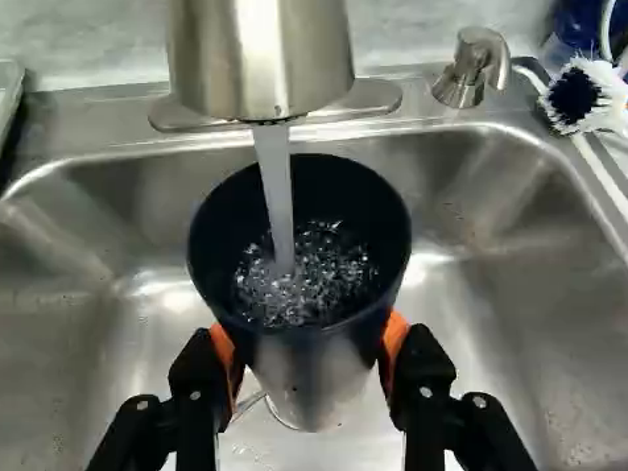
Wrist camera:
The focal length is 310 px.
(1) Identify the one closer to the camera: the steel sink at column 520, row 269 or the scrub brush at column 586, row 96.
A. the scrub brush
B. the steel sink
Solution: A. the scrub brush
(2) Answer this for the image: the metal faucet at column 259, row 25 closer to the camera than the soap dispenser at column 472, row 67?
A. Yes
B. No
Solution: A. Yes
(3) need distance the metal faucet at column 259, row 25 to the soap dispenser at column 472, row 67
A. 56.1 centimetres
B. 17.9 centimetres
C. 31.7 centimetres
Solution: C. 31.7 centimetres
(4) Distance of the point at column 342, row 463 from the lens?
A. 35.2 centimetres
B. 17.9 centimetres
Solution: A. 35.2 centimetres
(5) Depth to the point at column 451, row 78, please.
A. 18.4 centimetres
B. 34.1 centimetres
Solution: B. 34.1 centimetres
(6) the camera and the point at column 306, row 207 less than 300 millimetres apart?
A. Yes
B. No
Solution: A. Yes
